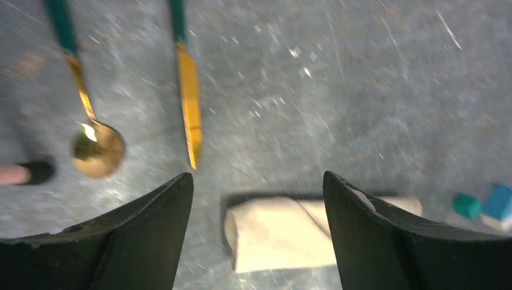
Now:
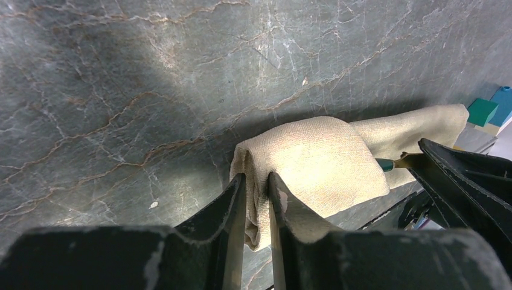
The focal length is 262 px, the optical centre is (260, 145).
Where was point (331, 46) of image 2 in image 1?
[277, 162]
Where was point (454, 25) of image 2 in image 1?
[384, 144]
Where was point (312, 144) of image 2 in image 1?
[265, 213]
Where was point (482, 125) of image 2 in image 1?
[468, 218]
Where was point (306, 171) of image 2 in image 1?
[263, 229]
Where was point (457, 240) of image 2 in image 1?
on the gripper
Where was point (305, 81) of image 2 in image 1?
[263, 179]
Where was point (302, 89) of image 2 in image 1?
[262, 183]
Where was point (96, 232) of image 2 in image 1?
on the gripper
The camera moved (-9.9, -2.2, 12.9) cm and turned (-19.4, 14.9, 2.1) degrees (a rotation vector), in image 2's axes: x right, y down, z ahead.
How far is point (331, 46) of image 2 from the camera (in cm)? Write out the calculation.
In image 1: (277, 162)
Lens distortion: small
Without the rotation = (277, 162) rotated by (19.4, -14.9, -2.1) degrees = (206, 71)
Shift in x = 206 - 331 = -125 px
Pixels from centre = 206 - 260 = -54 px
Depth = (focal length * move right - pixels from centre * move ahead) / shift = (262 * (-9.9) - (-54) * 12.9) / (-125) = (-2593.8 - (-696.6)) / (-125) = -1897.2 / (-125) = 15.2 cm
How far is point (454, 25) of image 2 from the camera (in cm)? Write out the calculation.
In image 1: (384, 144)
Lens distortion: small
Without the rotation = (384, 144) rotated by (19.4, -14.9, -2.1) degrees = (311, 52)
Shift in x = 311 - 454 = -143 px
Pixels from centre = 311 - 260 = 51 px
Depth = (focal length * move right - pixels from centre * move ahead) / shift = (262 * (-9.9) - 51 * 12.9) / (-143) = (-2593.8 - 657.9) / (-143) = -3251.7 / (-143) = 22.7 cm
